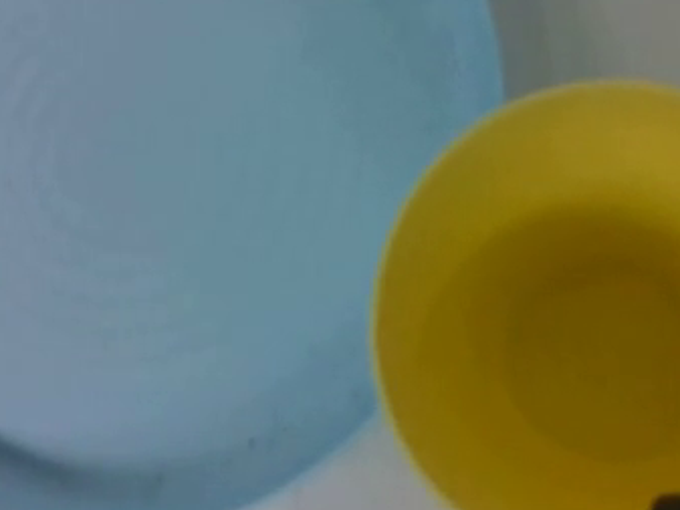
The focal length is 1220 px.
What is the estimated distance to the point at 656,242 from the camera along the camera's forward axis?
266 mm

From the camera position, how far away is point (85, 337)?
0.319 metres

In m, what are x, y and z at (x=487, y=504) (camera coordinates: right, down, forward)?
(0.027, 0.045, 0.220)

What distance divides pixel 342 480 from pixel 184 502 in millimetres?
38

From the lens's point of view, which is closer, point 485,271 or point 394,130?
point 485,271

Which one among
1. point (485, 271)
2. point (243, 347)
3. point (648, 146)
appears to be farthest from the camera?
point (243, 347)

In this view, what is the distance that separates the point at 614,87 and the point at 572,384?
0.090m

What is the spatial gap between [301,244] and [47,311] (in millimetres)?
69

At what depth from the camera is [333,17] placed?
320mm

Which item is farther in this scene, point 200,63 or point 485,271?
point 200,63

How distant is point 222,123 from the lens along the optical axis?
321 mm

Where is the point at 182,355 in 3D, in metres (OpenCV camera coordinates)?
(-0.040, 0.026, 0.313)

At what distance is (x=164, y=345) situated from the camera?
314 millimetres

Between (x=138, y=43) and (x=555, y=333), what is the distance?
0.136 metres

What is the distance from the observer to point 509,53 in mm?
310

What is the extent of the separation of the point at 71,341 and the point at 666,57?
0.551 ft

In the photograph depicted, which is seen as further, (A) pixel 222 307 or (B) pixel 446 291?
(A) pixel 222 307

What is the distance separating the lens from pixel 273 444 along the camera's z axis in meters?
0.300

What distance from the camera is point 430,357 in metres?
0.247

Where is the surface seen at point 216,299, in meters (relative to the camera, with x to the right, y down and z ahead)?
(-0.031, 0.011, 0.314)

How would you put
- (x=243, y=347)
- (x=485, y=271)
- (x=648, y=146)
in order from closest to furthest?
(x=648, y=146), (x=485, y=271), (x=243, y=347)

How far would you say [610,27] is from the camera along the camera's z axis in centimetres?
30.6
